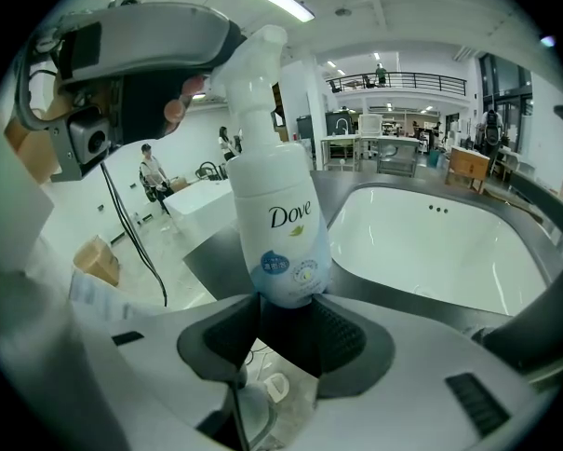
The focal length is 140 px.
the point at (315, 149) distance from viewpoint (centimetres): 312
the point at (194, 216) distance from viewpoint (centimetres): 107
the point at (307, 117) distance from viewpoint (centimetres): 286
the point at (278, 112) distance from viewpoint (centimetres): 395
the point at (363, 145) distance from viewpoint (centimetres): 277
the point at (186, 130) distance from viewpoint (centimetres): 353
